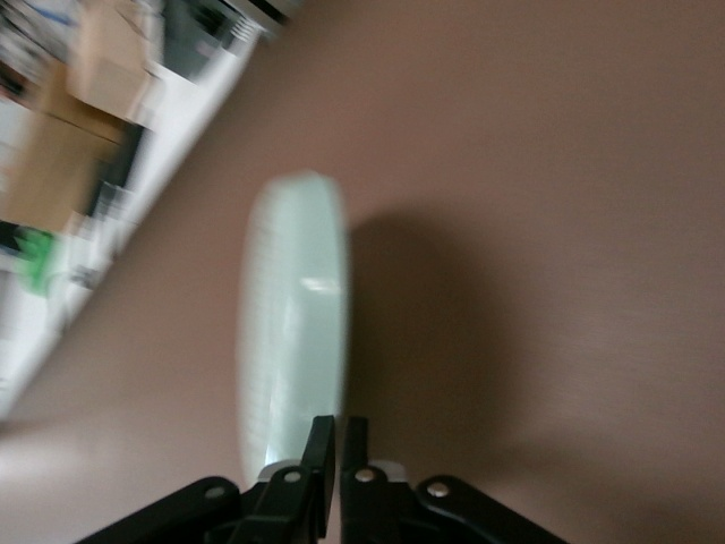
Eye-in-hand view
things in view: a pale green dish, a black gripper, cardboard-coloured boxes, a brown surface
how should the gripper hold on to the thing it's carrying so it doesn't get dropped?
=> keep a steady, firm pinch on its rim and move slowly so it doesn't slip or swing.
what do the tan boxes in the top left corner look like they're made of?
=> they look like they're made of cardboard.
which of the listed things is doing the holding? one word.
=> gripper
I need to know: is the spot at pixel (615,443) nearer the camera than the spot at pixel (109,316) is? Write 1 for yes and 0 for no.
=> 1
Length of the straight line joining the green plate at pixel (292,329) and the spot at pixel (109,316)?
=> Around 550 millimetres.
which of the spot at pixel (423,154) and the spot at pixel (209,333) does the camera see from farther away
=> The spot at pixel (209,333).
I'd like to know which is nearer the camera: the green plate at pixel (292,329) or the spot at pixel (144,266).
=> The green plate at pixel (292,329).
